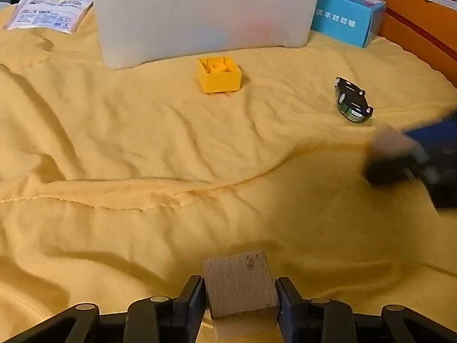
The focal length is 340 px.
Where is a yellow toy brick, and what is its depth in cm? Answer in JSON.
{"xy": [220, 74], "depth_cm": 27.1}
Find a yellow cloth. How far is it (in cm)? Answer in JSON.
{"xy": [104, 167], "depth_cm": 21.8}
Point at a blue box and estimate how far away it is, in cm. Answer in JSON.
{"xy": [349, 15], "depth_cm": 38.3}
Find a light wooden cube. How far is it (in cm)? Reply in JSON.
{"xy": [240, 288], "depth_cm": 13.9}
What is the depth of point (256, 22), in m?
0.329
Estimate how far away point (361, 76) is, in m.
0.333
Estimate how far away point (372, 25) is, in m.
0.386
